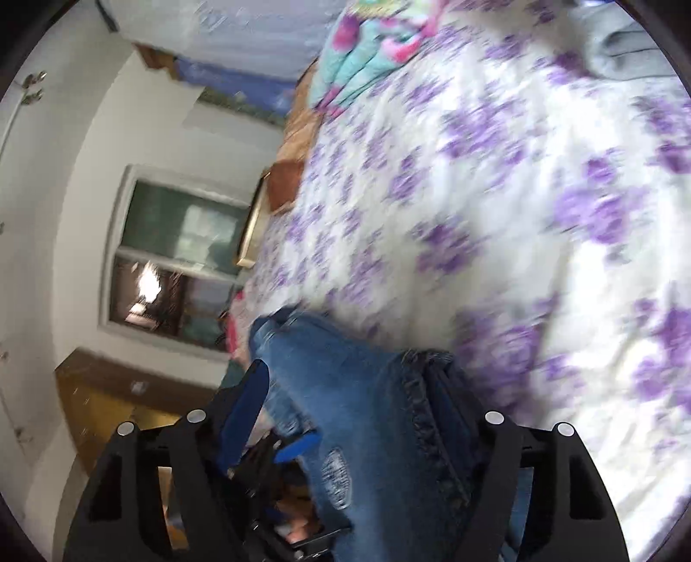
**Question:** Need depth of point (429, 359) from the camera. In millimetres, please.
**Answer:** 117 mm

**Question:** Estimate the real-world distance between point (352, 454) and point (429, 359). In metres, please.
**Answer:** 0.073 m

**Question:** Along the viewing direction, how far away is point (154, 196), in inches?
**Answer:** 55.3 in

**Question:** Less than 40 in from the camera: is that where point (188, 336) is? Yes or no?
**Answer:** no

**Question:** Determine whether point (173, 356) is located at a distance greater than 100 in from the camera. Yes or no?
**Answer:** no

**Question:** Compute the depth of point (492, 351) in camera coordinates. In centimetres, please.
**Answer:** 11.3 cm

